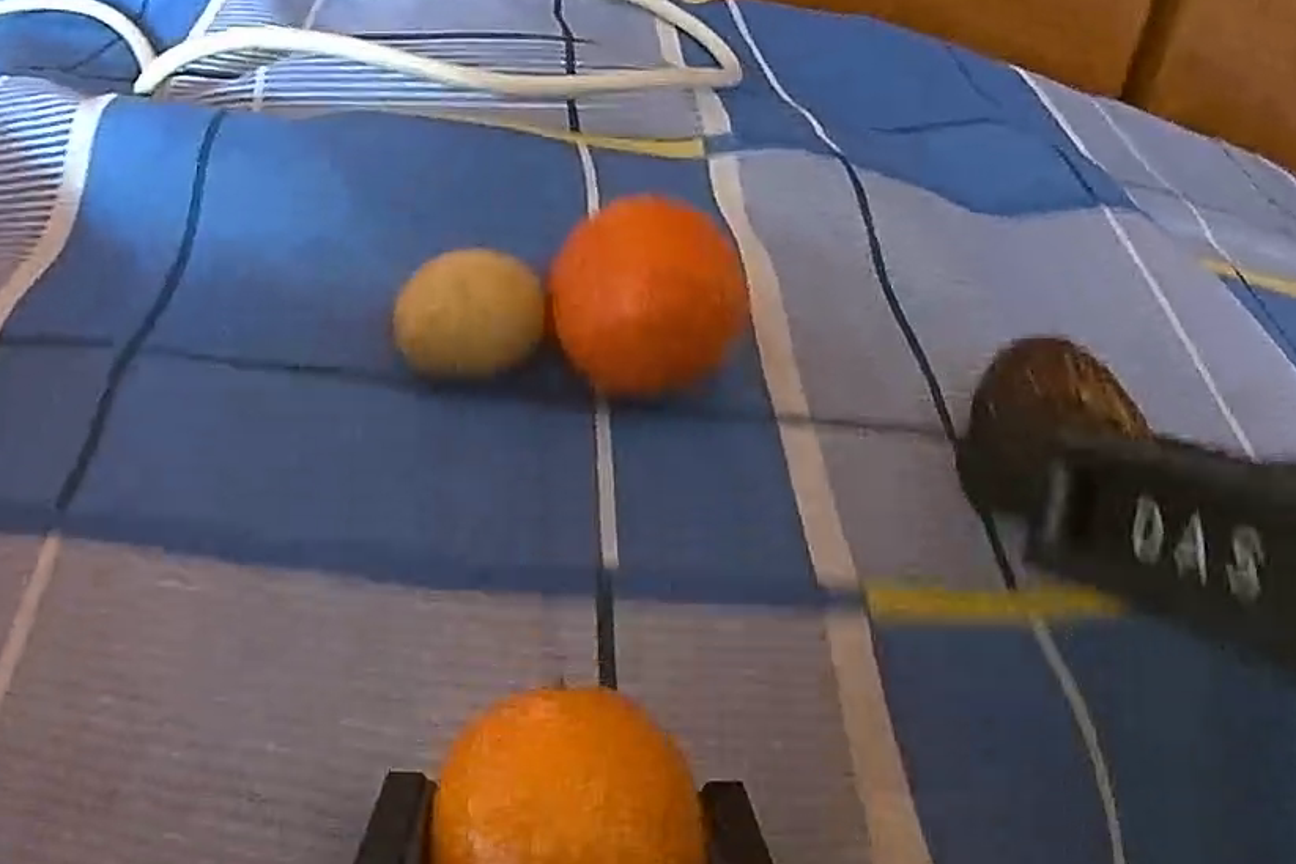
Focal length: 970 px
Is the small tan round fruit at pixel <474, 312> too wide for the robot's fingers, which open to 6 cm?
No
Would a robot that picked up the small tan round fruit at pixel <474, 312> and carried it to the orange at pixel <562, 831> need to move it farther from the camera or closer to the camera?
Closer
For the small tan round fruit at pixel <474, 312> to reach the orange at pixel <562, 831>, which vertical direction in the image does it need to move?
Down
